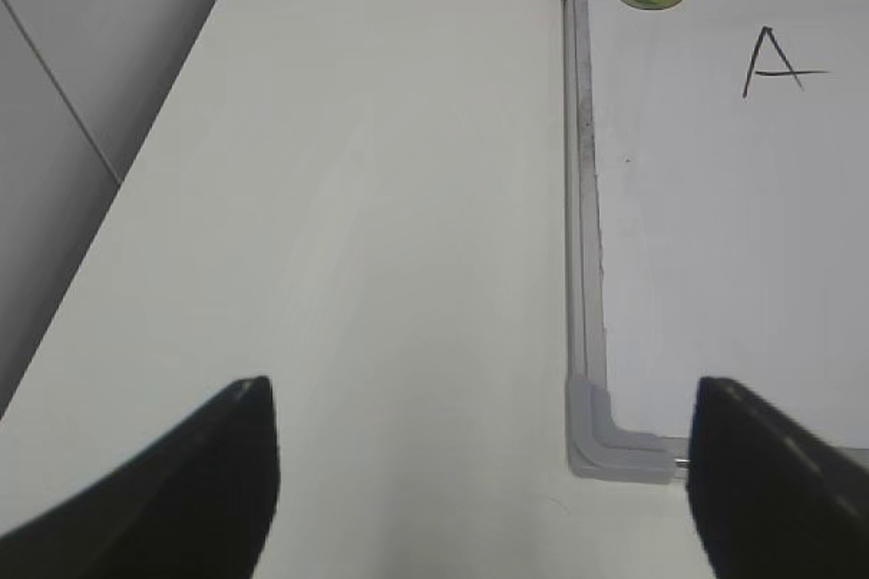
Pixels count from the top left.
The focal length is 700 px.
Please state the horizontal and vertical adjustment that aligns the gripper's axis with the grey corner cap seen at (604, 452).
right 0.062 m and down 0.126 m
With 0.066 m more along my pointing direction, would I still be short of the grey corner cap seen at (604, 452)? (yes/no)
yes
